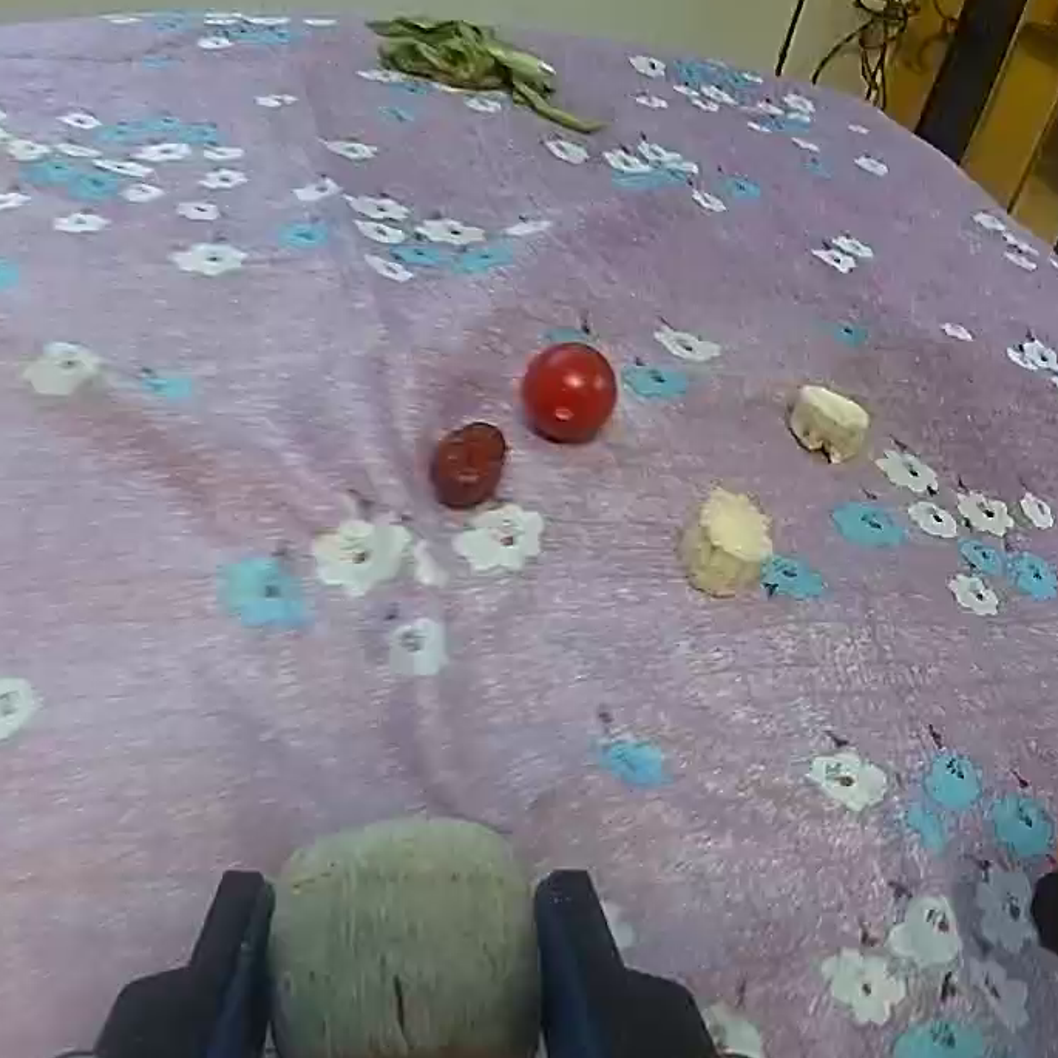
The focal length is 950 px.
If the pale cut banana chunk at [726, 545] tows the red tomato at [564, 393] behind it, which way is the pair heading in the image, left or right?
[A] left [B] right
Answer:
B
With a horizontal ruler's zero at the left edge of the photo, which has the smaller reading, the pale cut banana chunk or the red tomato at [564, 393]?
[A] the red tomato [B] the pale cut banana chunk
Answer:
A
